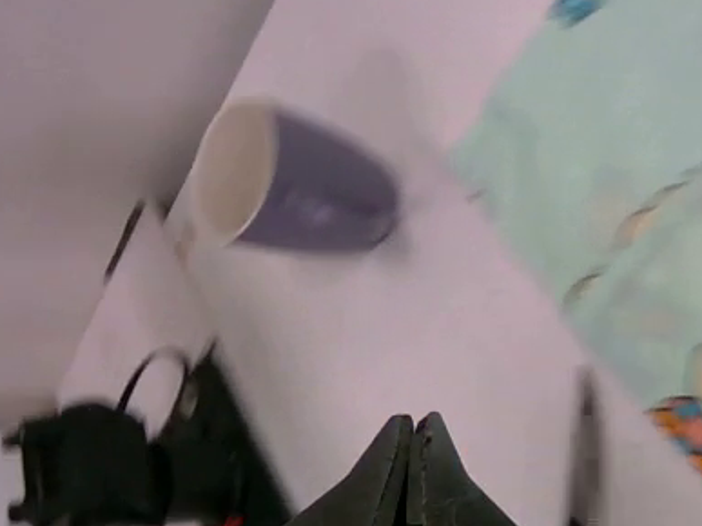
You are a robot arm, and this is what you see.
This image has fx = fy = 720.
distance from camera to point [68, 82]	61.4 centimeters
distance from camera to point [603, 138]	34.1 centimeters
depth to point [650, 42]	33.0 centimeters
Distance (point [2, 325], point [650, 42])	67.0 centimeters
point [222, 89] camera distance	66.4 centimeters
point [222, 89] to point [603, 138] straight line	40.8 centimeters
